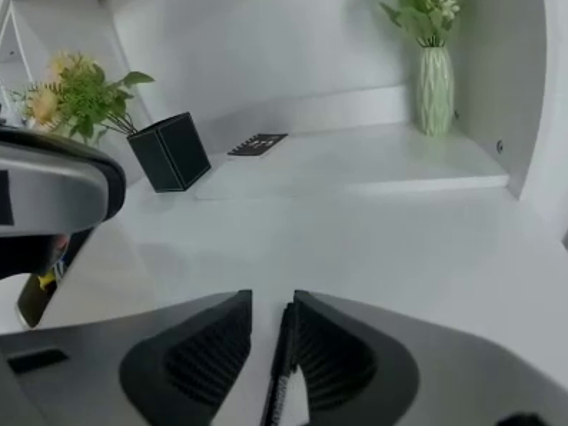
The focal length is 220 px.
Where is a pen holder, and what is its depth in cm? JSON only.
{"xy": [169, 152], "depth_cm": 33.4}
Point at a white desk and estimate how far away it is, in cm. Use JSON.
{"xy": [411, 235], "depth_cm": 16.8}
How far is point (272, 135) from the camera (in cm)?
43.2
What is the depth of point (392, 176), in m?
0.223
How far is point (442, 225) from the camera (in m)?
0.165
